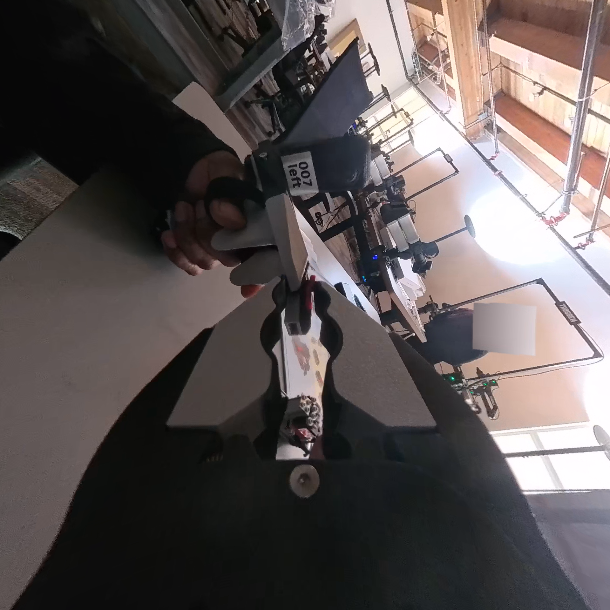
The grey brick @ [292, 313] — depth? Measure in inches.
5.5 inches
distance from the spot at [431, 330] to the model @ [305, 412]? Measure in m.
1.893 meters
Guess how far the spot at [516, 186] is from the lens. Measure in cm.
428.8 centimeters
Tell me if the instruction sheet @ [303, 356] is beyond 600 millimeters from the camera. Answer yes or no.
no
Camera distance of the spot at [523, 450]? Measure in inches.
107.3 inches
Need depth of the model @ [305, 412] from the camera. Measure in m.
0.251 meters
